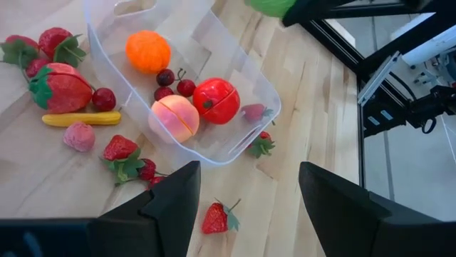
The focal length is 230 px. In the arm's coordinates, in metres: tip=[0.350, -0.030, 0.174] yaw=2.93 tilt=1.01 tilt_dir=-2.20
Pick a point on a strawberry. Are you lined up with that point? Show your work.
Strawberry: at (221, 220)
Where the gripper would land if lowered straight down: (151, 222)
Gap right in the image ≈ 0.064 m
Gap up in the image ≈ 0.002 m
Image right, in the arm's axes = (cos(yaw), sin(yaw)) = (cos(2.93), sin(2.93)) = (-0.978, 0.210)
Image up, in the arm's axes = (-sin(yaw), cos(yaw)) = (-0.210, -0.978)
Move = gap right * image right + gap up * image up = 0.064 * (-0.978, 0.210) + 0.002 * (-0.210, -0.978) = (-0.063, 0.011) m
New position = tip + move = (0.350, -0.030) + (-0.063, 0.011) = (0.287, -0.019) m
Length of the move = sqrt((-0.063)^2 + 0.011^2) = 0.064 m
Lined up (within 0.02 m)? 0.064 >= 0.02, so no
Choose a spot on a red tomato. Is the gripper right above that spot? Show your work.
Red tomato: at (216, 95)
Where the gripper would land if lowered straight down: (151, 222)
Gap right in the image ≈ 0.038 m
Gap up in the image ≈ 0.138 m
Image right, in the arm's axes = (cos(yaw), sin(yaw)) = (cos(2.93), sin(2.93)) = (-0.978, 0.210)
Image up, in the arm's axes = (-sin(yaw), cos(yaw)) = (-0.210, -0.978)
Move = gap right * image right + gap up * image up = 0.038 * (-0.978, 0.210) + 0.138 * (-0.210, -0.978) = (-0.066, -0.127) m
New position = tip + move = (0.350, -0.030) + (-0.066, -0.127) = (0.284, -0.157) m
Length of the move = sqrt((-0.066)^2 + (-0.127)^2) = 0.143 m
Lined up (within 0.02 m)? 0.143 >= 0.02, so no
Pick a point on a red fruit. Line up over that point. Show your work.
Red fruit: at (103, 97)
Where the gripper would land if lowered straight down: (151, 222)
Gap right in the image ≈ -0.075 m
Gap up in the image ≈ 0.110 m
Image right, in the arm's axes = (cos(yaw), sin(yaw)) = (cos(2.93), sin(2.93)) = (-0.978, 0.210)
Image up, in the arm's axes = (-sin(yaw), cos(yaw)) = (-0.210, -0.978)
Move = gap right * image right + gap up * image up = -0.075 * (-0.978, 0.210) + 0.110 * (-0.210, -0.978) = (0.050, -0.123) m
New position = tip + move = (0.350, -0.030) + (0.050, -0.123) = (0.400, -0.153) m
Length of the move = sqrt(0.050^2 + (-0.123)^2) = 0.133 m
Lined up before the move (within 0.02 m)? 0.133 >= 0.02, so no
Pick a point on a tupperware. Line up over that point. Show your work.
Tupperware: at (209, 54)
Where the gripper would land if lowered straight down: (151, 222)
Gap right in the image ≈ 0.044 m
Gap up in the image ≈ 0.252 m
Image right, in the arm's axes = (cos(yaw), sin(yaw)) = (cos(2.93), sin(2.93)) = (-0.978, 0.210)
Image up, in the arm's axes = (-sin(yaw), cos(yaw)) = (-0.210, -0.978)
Move = gap right * image right + gap up * image up = 0.044 * (-0.978, 0.210) + 0.252 * (-0.210, -0.978) = (-0.096, -0.237) m
New position = tip + move = (0.350, -0.030) + (-0.096, -0.237) = (0.254, -0.267) m
Length of the move = sqrt((-0.096)^2 + (-0.237)^2) = 0.256 m
Lined up before the move (within 0.02 m)? 0.256 >= 0.02, so no
